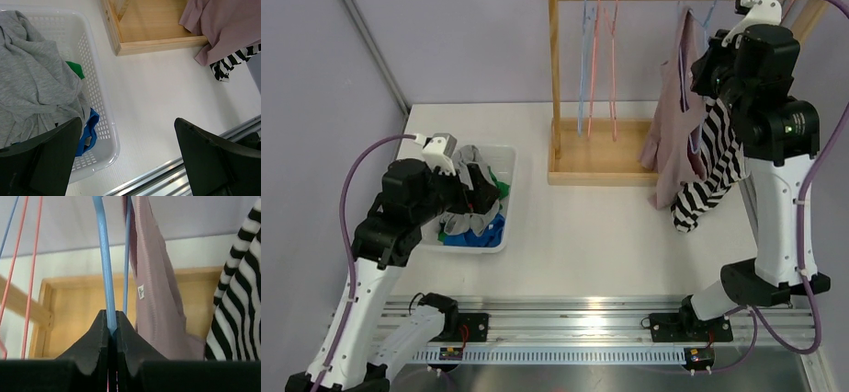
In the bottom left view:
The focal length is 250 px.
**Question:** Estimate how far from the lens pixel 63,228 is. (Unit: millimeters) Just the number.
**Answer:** 696

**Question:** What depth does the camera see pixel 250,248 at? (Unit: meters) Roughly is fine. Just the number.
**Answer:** 0.41

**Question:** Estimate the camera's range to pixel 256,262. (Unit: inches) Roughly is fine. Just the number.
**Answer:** 15

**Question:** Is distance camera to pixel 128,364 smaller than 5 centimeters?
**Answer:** Nope.

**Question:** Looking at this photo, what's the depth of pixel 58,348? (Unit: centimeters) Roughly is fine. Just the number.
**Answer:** 65

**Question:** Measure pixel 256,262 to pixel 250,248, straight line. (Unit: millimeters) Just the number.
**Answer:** 27

